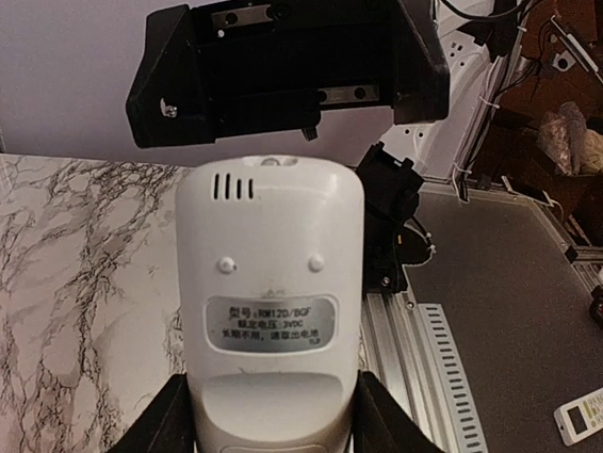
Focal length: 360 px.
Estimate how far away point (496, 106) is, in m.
0.581
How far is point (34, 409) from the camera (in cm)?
26.8
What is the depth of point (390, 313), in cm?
42.7
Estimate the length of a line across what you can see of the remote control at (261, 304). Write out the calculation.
True size: about 4.2 cm
Endpoints: (181, 304), (361, 304)
Apparent size = 361 - 181 = 180 px
